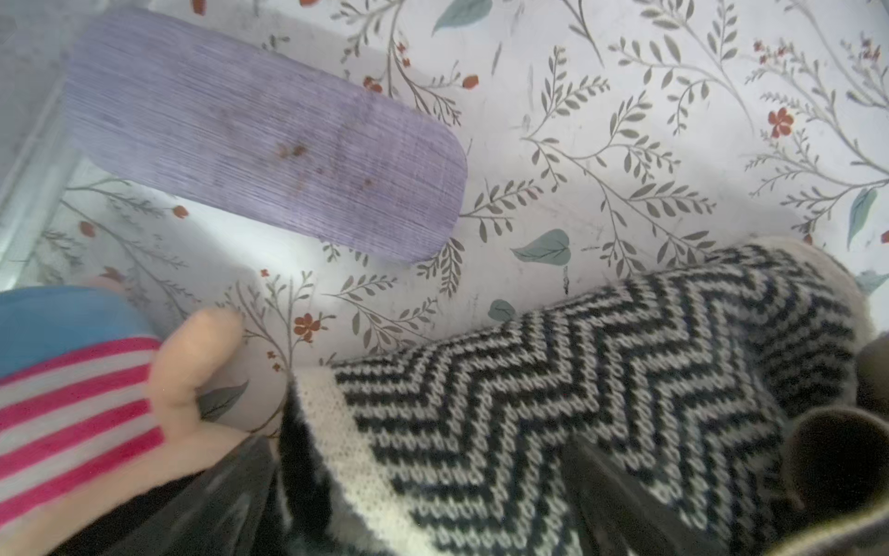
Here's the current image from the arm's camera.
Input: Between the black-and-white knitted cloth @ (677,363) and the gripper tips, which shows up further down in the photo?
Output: The gripper tips
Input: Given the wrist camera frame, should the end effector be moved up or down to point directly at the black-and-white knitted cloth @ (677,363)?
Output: Up
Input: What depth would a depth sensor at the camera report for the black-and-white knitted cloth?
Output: About 10.9 cm
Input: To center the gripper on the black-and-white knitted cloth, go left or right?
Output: Right
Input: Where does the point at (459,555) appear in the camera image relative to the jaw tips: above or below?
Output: Below
